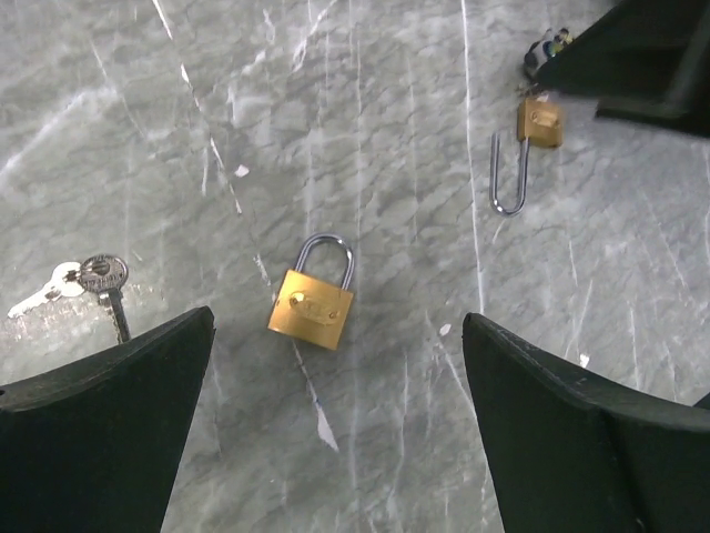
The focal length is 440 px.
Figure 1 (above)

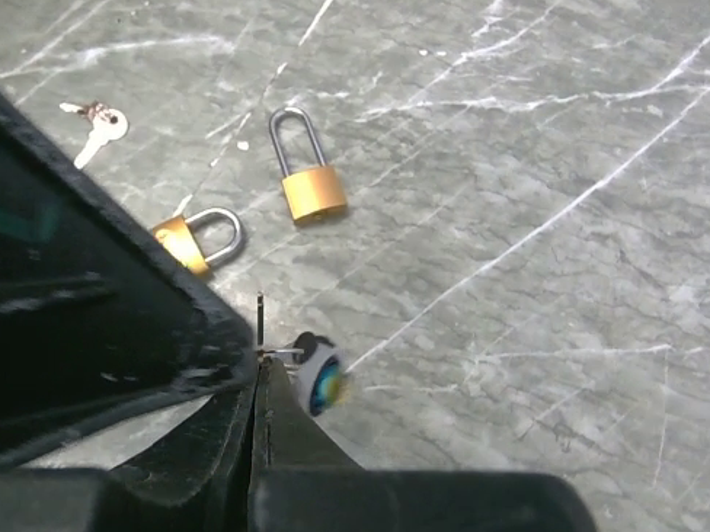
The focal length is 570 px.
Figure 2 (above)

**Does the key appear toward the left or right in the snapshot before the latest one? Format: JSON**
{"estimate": "left"}

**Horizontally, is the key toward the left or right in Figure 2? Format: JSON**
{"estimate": "left"}

